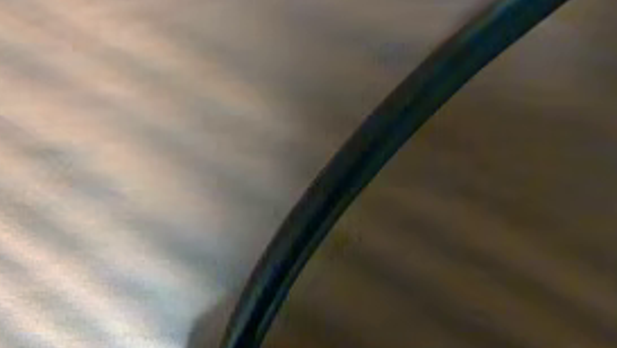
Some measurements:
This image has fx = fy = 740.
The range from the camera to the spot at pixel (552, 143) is 9.0cm.
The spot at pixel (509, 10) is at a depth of 9.0cm.
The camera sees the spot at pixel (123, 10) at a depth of 10.2cm.
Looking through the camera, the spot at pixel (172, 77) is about 10.0cm away.
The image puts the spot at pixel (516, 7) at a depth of 9.0cm.
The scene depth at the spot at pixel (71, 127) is 10.4cm.
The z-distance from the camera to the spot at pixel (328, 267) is 9.6cm.
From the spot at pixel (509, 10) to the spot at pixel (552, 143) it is 1.7cm.
